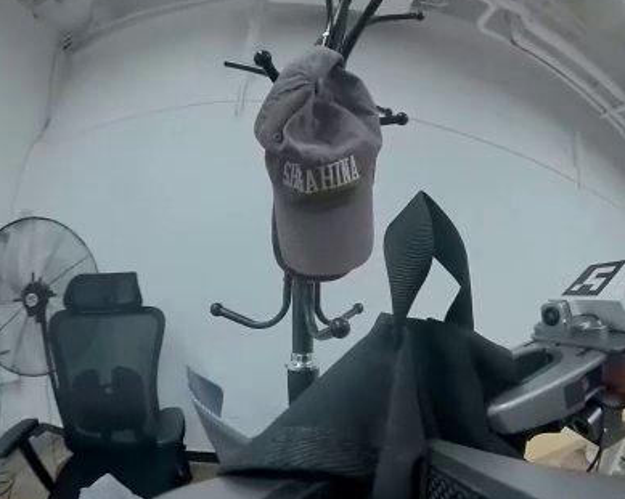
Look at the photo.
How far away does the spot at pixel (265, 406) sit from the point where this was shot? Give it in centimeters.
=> approx. 122 cm
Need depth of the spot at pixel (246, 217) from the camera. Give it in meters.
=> approx. 1.36 m
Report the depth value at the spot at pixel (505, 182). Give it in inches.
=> approx. 52 in
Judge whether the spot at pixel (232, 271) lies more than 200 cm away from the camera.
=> no
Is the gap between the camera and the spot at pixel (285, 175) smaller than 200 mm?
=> no
